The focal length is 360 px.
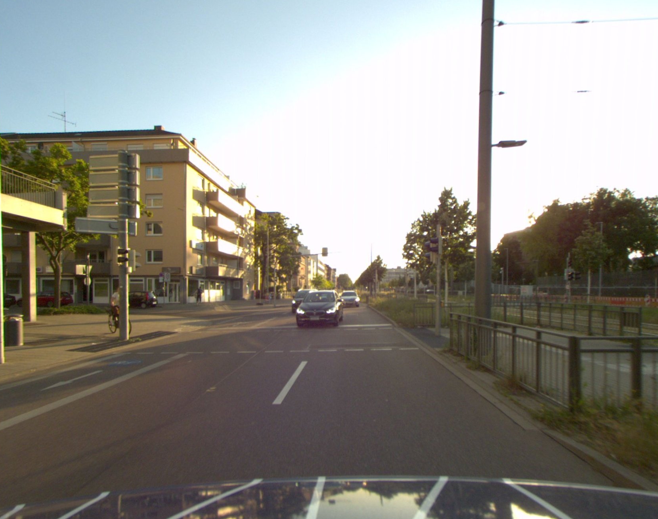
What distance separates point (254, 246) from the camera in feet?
178

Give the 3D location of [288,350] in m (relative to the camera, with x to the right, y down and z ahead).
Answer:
(-1.16, 2.58, 9.96)

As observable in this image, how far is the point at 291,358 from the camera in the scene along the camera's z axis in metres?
8.83

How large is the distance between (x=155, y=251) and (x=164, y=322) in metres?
19.3

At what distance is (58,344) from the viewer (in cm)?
1114

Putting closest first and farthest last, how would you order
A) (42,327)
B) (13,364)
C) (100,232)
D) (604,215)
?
(13,364), (100,232), (42,327), (604,215)

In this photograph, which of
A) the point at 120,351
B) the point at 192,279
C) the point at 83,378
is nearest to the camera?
the point at 83,378

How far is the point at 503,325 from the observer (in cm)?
1376

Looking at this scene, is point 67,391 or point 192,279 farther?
point 192,279

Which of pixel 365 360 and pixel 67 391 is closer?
pixel 67 391

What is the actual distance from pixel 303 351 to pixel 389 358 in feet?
8.12

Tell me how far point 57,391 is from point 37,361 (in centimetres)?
347

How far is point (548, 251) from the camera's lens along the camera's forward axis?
78237mm

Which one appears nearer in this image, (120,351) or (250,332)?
(120,351)

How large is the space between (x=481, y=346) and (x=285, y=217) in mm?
50712

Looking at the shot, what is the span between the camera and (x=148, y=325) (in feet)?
56.1

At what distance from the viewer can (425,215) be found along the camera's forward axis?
18.3 metres

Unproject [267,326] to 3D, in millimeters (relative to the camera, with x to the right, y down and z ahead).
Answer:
(-2902, 3181, 16574)

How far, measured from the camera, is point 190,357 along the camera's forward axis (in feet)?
30.1

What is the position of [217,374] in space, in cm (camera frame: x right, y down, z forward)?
(-231, 237, 717)

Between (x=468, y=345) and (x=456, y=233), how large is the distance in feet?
34.1

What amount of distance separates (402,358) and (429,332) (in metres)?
4.96

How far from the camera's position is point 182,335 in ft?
46.1
